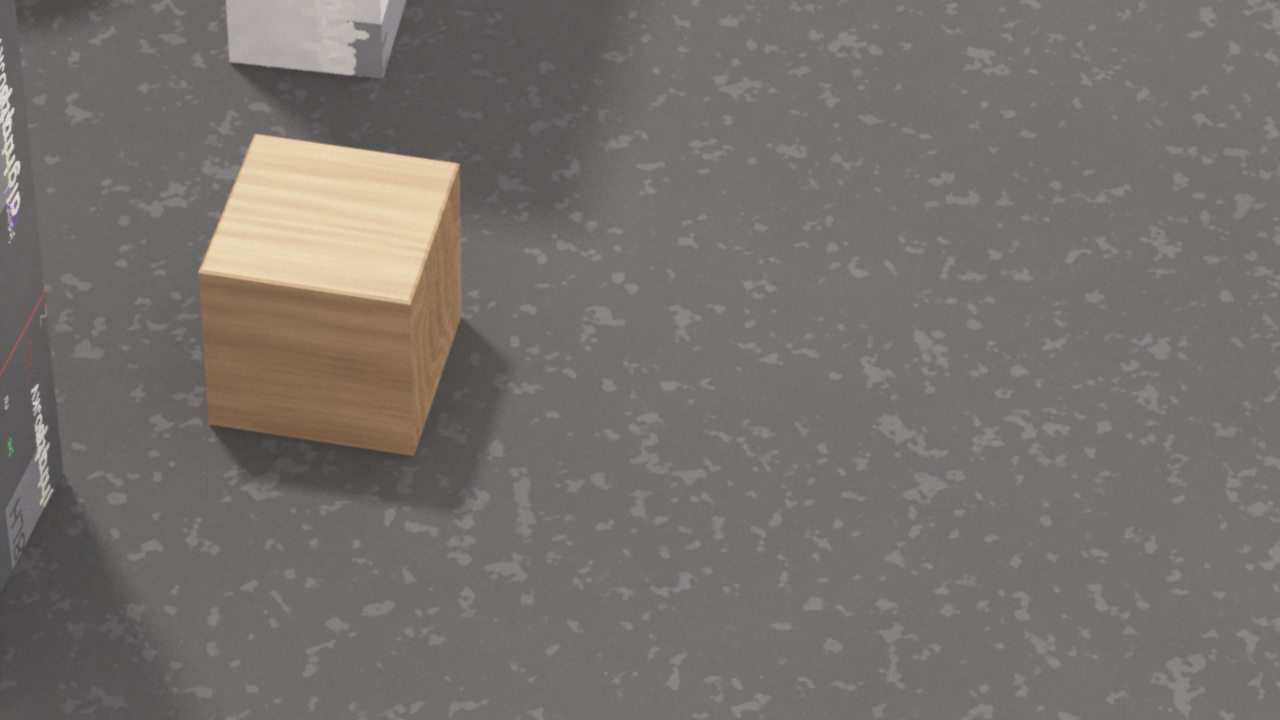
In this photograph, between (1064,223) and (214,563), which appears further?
(1064,223)

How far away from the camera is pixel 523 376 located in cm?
95.2

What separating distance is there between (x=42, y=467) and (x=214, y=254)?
0.06 m

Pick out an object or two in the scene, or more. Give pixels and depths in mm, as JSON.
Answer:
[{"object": "cube", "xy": [332, 294], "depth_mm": 905}]

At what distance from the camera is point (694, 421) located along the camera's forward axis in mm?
943

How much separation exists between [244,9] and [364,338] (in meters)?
0.13

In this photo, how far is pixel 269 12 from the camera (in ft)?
3.33

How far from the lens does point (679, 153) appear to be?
3.304 feet

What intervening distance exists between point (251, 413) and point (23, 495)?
56 millimetres

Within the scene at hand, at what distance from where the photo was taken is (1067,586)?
909mm

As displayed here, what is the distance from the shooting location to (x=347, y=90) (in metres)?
1.02

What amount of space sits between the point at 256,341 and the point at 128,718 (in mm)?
89

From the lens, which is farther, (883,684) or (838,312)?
(838,312)

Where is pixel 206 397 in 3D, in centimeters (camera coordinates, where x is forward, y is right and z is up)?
(94.6, -9.4, -0.8)

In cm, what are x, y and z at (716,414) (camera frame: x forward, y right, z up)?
(94.5, 1.7, -1.2)

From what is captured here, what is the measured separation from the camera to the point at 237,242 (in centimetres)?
91.5

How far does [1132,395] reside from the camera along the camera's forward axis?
3.121 ft
